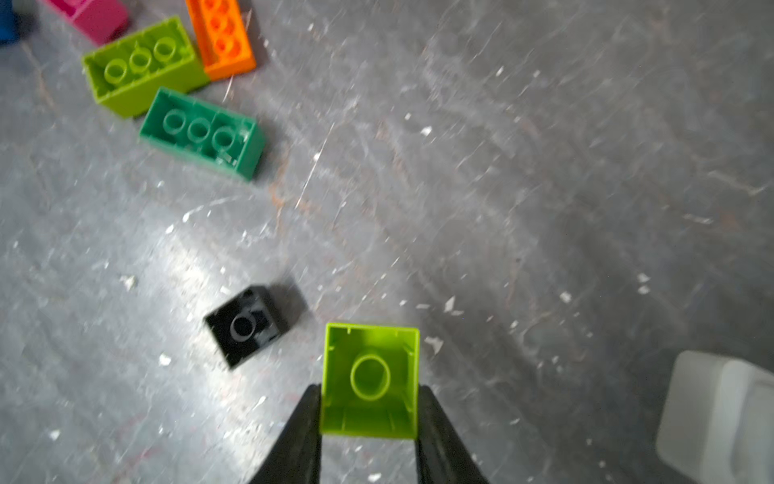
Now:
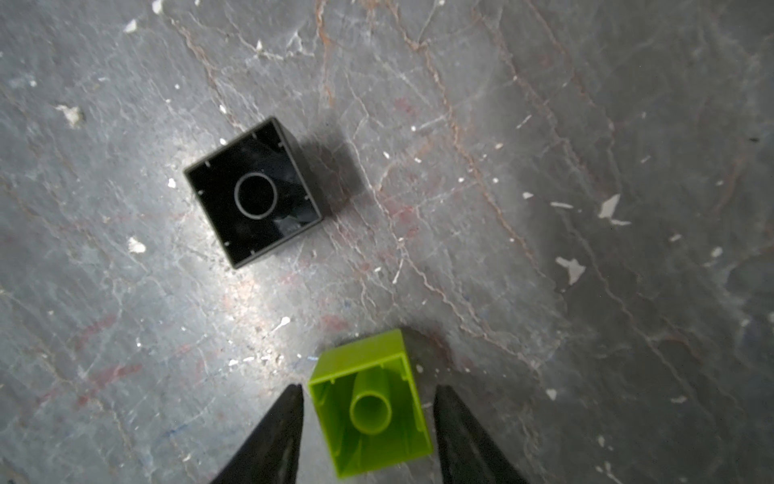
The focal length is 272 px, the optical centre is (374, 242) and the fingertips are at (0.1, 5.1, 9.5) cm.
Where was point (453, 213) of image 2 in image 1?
[361, 318]
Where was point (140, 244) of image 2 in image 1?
[167, 359]
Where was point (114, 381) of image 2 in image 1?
[141, 461]
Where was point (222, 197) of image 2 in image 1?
[223, 329]
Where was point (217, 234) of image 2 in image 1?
[220, 348]
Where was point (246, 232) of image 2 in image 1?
[237, 347]
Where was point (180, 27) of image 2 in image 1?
[199, 227]
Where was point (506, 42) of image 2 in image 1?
[380, 221]
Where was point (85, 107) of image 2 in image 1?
[138, 276]
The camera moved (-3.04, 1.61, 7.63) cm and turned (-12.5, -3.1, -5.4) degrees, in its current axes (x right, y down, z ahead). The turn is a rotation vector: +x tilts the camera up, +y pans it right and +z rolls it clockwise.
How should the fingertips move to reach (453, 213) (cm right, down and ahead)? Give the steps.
In image 1: (361, 318)
Lens distortion: small
Without the rotation = (361, 318) rotated by (12.5, 3.1, 5.4) degrees = (372, 256)
Disparity in x = 372 - 453 = -81 px
Pixels from centre = 372 - 374 = -2 px
Depth = (focal length · move right - pixels from centre · move ahead) / disparity = (272 · (-3.04) - (-2) · 7.63) / (-81) = (-826.88 - (-15.26)) / (-81) = -811.62 / (-81) = 10.0 cm
Right of the camera = (x - centre x) · depth / focal length = (453 - 374) · 10.0 / 272 = 2.9 cm
Down from the camera = (y - centre y) · depth / focal length = (213 - 242) · 10.0 / 272 = -1.1 cm
Offset = (right, down, depth) - fingertips = (2.9, -1.1, 10.0) - (0.1, 5.1, 9.5) = (2.8, -6.2, 0.5) cm
Between the fingers? no
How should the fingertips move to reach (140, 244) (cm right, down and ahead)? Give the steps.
In image 1: (167, 359)
Lens distortion: small
Without the rotation = (167, 359) rotated by (12.5, 3.1, 5.4) degrees = (194, 274)
Disparity in x = 194 - 140 = 54 px
Pixels from centre = 194 - 374 = -180 px
Depth = (focal length · move right - pixels from centre · move ahead) / disparity = (272 · (-3.04) - (-180) · 7.63) / 54 = (-826.88 - (-1373.4)) / 54 = 546.52 / 54 = 10.1 cm
Right of the camera = (x - centre x) · depth / focal length = (140 - 374) · 10.1 / 272 = -8.7 cm
Down from the camera = (y - centre y) · depth / focal length = (244 - 242) · 10.1 / 272 = 0.1 cm
Offset = (right, down, depth) - fingertips = (-8.7, 0.1, 10.1) - (0.1, 5.1, 9.5) = (-8.8, -5.0, 0.6) cm
Between the fingers? no
